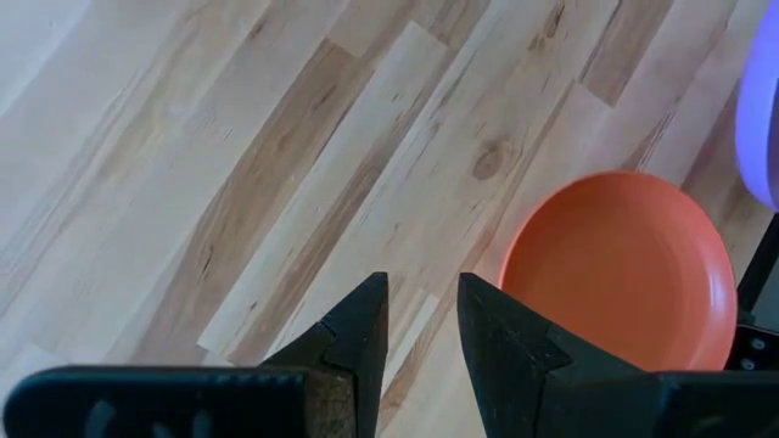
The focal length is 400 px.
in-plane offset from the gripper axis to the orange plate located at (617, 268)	Right: 17.2 cm, down: 8.8 cm.
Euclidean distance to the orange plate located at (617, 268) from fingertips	27.1 cm.
